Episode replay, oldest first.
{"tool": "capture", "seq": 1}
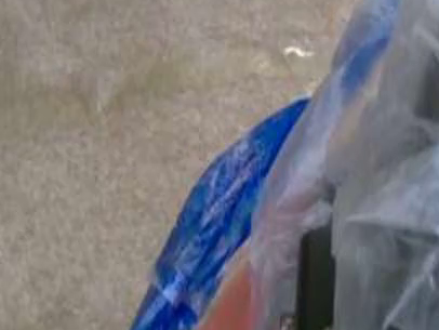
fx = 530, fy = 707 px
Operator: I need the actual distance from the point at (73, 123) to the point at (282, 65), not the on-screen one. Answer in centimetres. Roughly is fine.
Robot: 24 cm
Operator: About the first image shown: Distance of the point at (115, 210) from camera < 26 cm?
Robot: No
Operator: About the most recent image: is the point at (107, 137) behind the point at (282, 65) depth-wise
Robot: No
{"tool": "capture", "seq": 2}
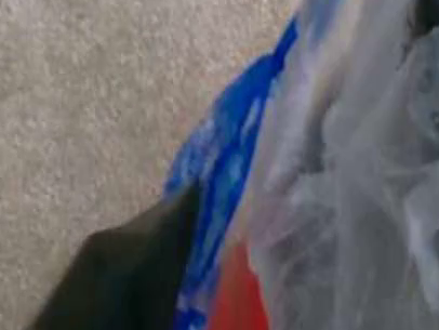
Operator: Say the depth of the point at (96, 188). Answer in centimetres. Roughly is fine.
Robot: 33 cm
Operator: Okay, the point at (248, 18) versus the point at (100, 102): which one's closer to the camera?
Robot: The point at (100, 102)
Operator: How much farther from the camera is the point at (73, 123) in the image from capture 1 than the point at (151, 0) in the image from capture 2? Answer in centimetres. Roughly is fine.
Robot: 13 cm
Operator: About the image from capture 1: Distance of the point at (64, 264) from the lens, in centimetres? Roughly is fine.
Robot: 44 cm
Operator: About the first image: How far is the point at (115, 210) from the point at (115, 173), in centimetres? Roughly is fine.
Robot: 3 cm
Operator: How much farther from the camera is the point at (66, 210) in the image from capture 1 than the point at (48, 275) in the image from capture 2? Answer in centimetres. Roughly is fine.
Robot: 16 cm
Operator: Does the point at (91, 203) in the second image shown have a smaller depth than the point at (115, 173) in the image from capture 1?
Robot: Yes
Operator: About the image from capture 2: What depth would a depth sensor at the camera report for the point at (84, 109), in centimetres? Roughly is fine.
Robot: 35 cm
